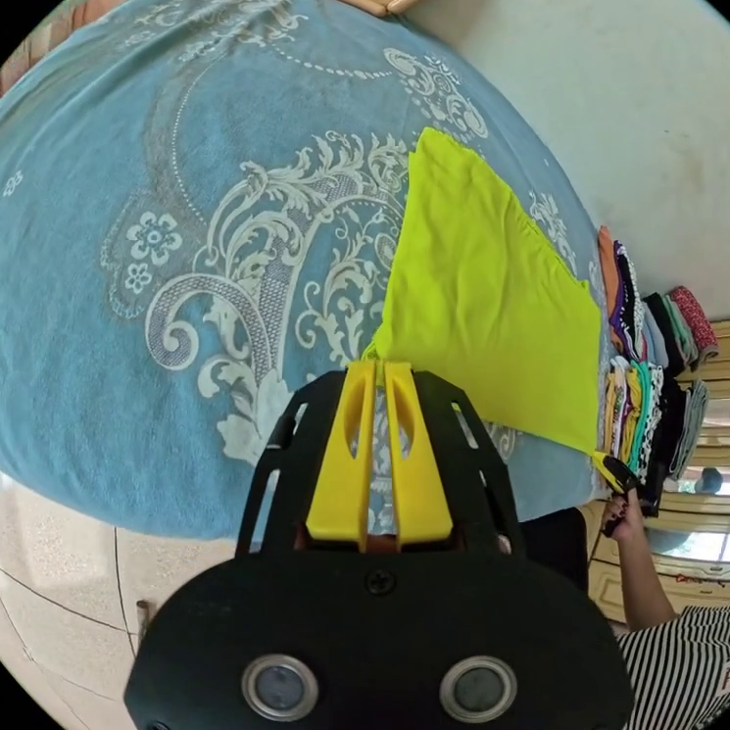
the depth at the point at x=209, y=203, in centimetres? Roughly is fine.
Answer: 18
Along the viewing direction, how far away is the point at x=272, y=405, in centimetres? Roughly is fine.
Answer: 20
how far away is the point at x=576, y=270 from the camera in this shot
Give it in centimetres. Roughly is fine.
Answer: 60
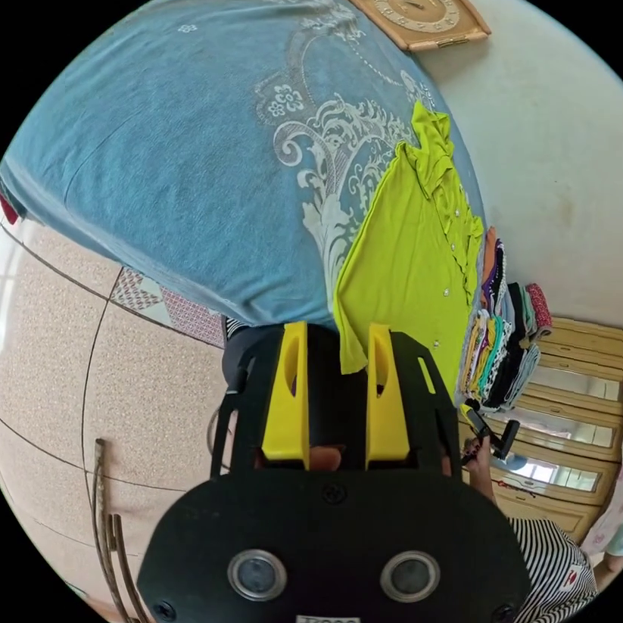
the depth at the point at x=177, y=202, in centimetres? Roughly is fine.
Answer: 14
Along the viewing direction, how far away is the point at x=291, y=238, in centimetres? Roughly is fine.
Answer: 20
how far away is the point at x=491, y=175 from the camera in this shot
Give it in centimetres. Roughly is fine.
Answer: 71
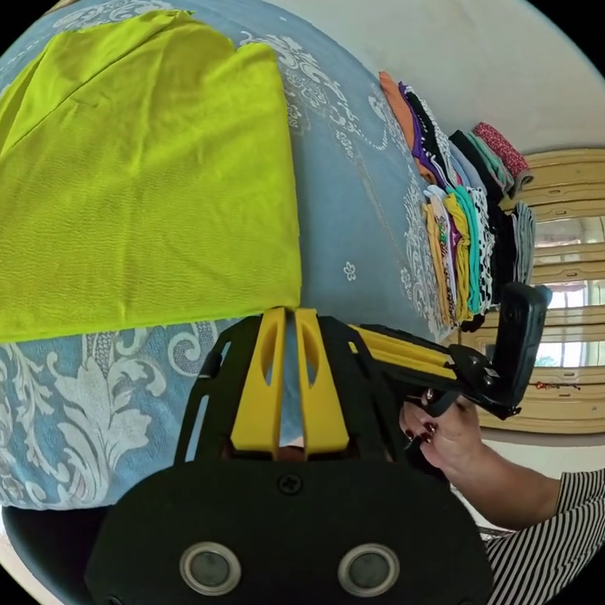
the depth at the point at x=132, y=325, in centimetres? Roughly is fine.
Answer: 12
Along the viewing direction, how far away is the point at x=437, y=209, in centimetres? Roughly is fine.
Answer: 57
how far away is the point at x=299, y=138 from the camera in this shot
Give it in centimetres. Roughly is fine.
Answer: 26
